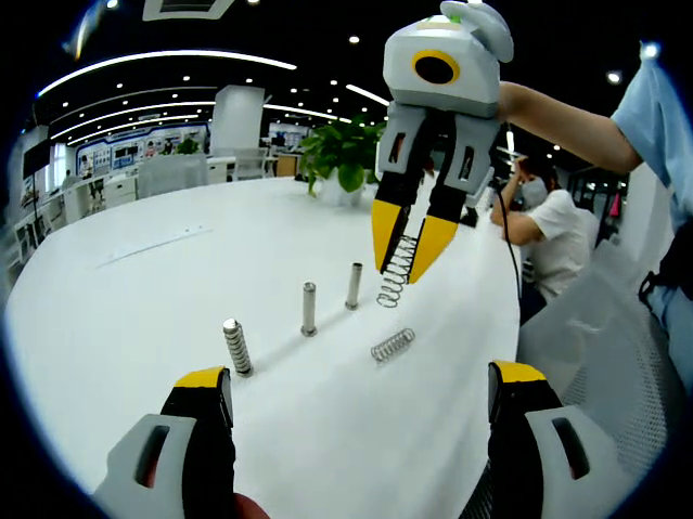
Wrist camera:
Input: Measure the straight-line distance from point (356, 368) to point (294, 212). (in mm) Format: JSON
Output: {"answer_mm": 499}
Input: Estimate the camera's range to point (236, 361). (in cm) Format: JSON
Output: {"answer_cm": 16}
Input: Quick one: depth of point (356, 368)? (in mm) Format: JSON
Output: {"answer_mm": 201}
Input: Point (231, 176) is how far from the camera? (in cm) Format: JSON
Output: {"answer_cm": 248}
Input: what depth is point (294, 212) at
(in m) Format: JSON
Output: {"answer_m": 0.62}
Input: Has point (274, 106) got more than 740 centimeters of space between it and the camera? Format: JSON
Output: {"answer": false}
